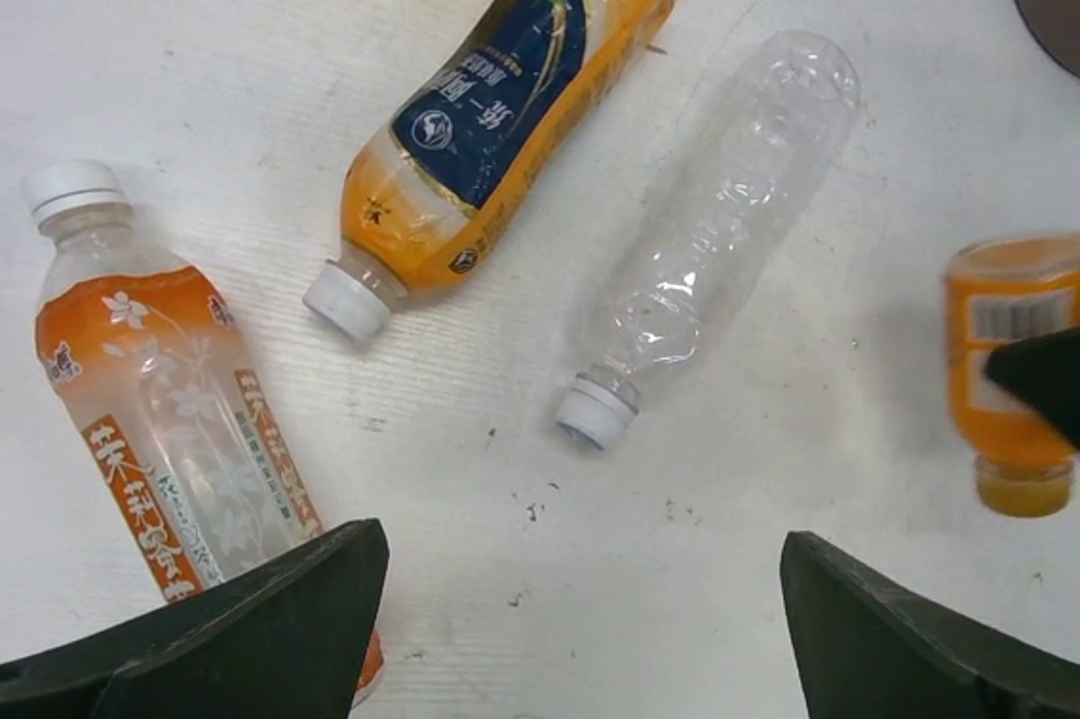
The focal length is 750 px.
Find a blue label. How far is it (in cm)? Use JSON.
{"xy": [499, 136], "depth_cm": 29.2}
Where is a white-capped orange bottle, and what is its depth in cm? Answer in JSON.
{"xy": [173, 451], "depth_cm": 25.3}
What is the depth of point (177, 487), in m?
0.253
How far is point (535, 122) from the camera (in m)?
0.299
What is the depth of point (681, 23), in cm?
37.4
